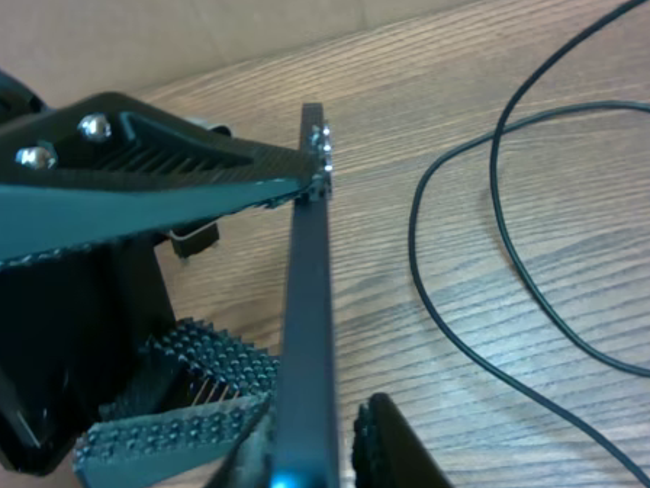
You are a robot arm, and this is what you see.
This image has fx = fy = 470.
- Distance of the spot at pixel 158,436 from the lens?
- About 0.139 metres
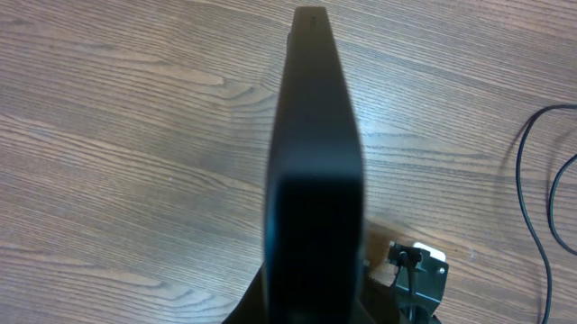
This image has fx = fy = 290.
- Distance of the spot at pixel 160,272 from the lens?
- About 0.391 metres
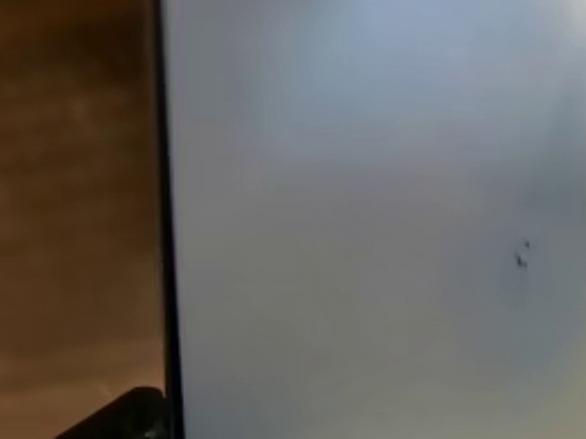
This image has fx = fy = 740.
- Distance of the spot at pixel 392,281 from the lens?
- About 0.095 metres
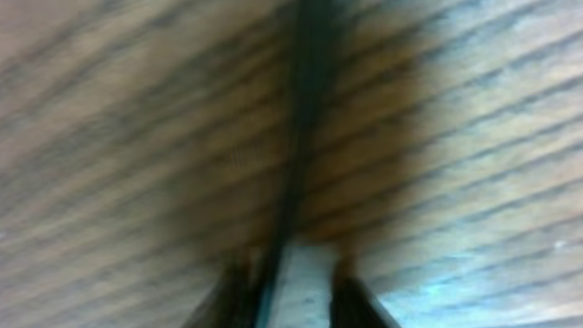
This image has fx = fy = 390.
- Distance of the spot at pixel 380,290 from the lens?
- About 0.098 metres
